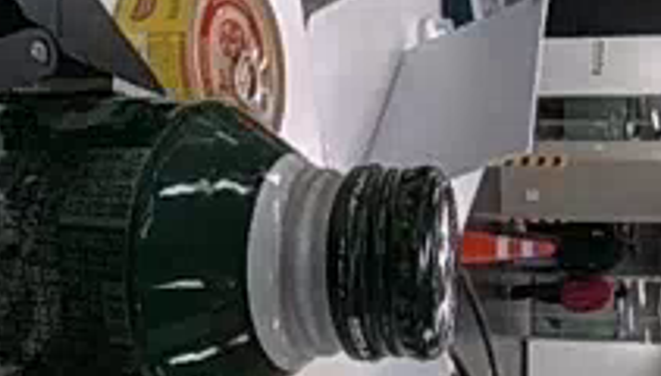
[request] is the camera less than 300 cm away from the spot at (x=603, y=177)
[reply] No
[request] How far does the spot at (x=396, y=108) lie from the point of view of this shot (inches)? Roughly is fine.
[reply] Maybe 38 in.
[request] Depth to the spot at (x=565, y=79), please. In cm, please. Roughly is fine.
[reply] It's roughly 1096 cm from the lens.
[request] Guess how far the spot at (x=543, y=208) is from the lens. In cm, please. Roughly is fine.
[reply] I'd estimate 839 cm.
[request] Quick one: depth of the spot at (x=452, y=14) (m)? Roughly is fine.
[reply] I'd estimate 1.34 m.
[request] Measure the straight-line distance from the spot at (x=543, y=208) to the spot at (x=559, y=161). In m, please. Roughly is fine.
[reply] Straight line: 0.64 m.
